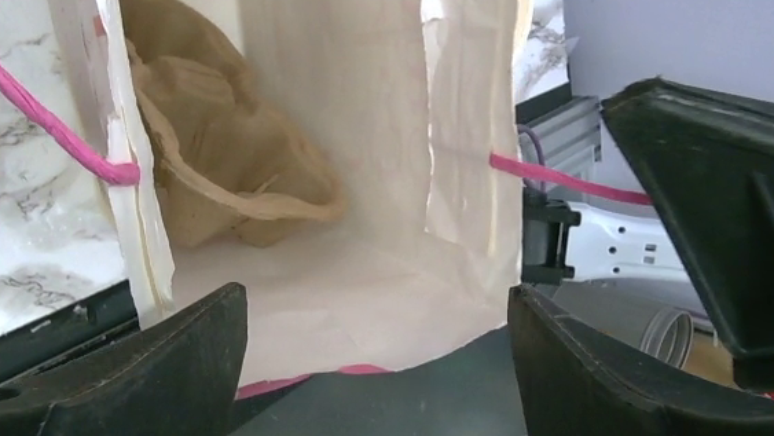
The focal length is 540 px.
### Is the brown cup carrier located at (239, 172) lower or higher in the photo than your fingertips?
higher

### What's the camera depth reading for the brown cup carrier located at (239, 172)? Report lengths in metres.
0.317 m

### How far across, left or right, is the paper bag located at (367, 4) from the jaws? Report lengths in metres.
0.010 m to the left

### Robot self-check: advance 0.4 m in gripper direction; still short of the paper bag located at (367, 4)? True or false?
false

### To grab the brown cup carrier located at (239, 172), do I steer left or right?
left

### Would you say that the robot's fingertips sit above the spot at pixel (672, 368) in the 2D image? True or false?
true

